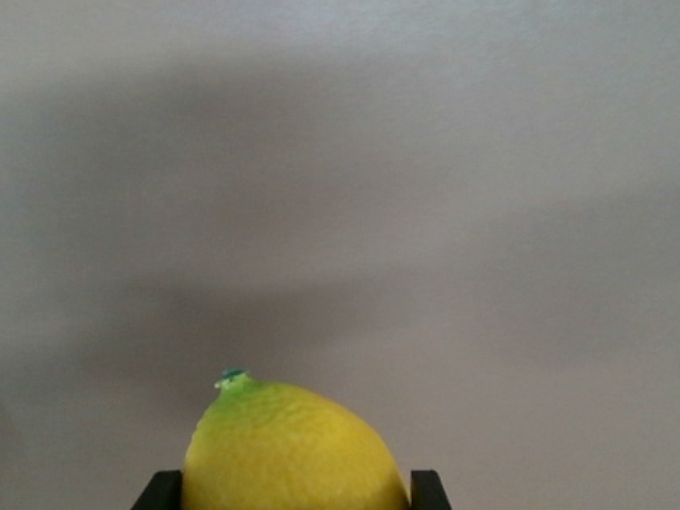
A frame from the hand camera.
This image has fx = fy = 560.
**Is the surface at (263, 149) nearer than 200 millimetres to the camera or not?**
no

**Find out if the surface at (231, 118) is farther than 400 millimetres from the camera**
no

**Tell me the distance between the camera and the surface at (16, 417). Answer in mm. Use a full sentence.**
The photo places the surface at (16, 417) at a depth of 316 millimetres.

**Any idea how far the surface at (137, 199) is from the surface at (499, 432)? Answer in mm. Use a full sentence.**
The surface at (137, 199) and the surface at (499, 432) sit about 246 millimetres from each other.

**Are the camera and the surface at (297, 148) less than 600 millimetres apart?**
yes

**Depth estimate for the surface at (499, 432), please. Answer in mm. Use a full sentence.**
The distance between the lens and the surface at (499, 432) is 335 millimetres.

**Say the depth of the surface at (666, 41). Answer in mm. Use a full sentence.**
The photo places the surface at (666, 41) at a depth of 268 millimetres.

